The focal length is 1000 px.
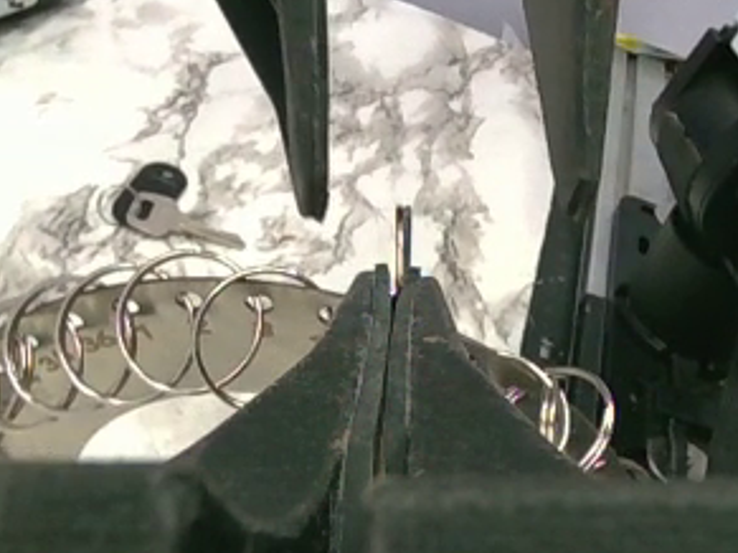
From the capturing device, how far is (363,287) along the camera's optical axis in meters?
0.141

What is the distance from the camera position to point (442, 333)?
120 millimetres

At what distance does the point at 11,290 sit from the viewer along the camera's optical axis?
40.0 centimetres

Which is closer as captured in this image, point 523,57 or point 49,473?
point 49,473

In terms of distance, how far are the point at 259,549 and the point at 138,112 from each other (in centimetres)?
48.3

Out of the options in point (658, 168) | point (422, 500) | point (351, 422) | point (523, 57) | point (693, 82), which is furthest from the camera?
point (523, 57)

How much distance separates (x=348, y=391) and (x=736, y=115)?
327 millimetres

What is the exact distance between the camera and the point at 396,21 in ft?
2.148

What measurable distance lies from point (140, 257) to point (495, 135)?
24.0cm

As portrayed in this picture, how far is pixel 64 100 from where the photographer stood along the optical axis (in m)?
0.497

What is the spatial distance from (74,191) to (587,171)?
0.318 metres

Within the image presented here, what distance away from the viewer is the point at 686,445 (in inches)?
16.67

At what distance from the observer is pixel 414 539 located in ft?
0.109

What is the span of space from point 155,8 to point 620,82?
12.46 inches

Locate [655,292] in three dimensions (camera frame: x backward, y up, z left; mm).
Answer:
(-456, -7, -133)

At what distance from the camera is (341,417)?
0.093 metres

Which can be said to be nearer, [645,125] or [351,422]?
[351,422]

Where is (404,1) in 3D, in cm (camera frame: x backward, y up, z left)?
(-73.1, 20.7, -2.7)

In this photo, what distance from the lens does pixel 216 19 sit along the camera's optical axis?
59.2cm

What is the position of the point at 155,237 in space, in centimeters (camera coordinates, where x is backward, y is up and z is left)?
(-44.2, 1.8, 9.2)

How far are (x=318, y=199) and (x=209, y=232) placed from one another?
278mm

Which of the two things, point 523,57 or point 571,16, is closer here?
point 571,16

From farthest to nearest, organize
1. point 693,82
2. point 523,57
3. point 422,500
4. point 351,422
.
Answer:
1. point 523,57
2. point 693,82
3. point 351,422
4. point 422,500
